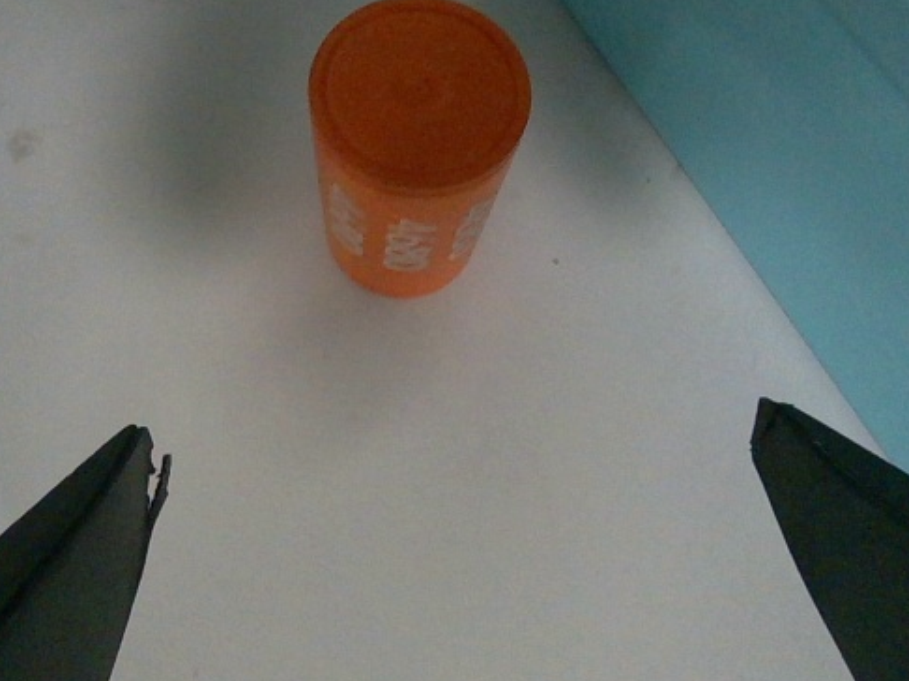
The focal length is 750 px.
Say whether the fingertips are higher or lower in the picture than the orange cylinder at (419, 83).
lower

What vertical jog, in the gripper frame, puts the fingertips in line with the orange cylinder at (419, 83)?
1.0 in up

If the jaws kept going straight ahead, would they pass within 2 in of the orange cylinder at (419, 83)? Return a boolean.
true

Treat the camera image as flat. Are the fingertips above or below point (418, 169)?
below

